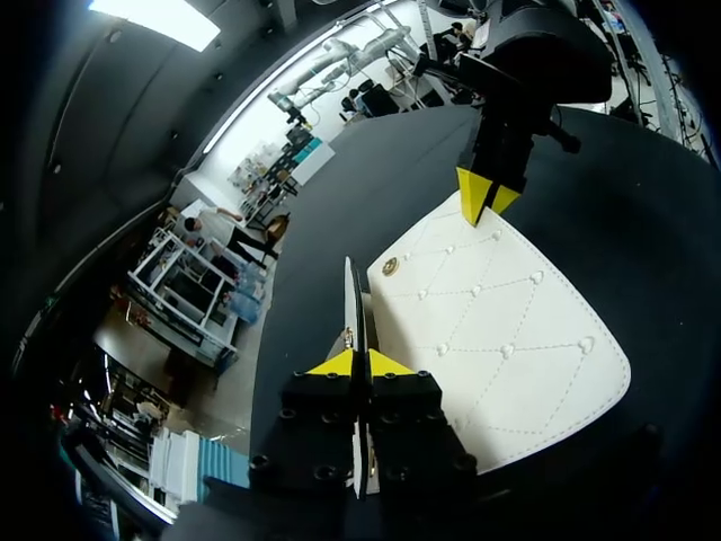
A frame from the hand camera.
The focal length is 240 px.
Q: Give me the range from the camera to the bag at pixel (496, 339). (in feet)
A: About 0.3 ft
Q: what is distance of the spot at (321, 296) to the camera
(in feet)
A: About 1.2 ft
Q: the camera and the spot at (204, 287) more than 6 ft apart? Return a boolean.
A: True
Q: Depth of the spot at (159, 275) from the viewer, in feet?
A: About 8.3 ft
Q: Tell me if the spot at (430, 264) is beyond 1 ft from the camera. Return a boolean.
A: False
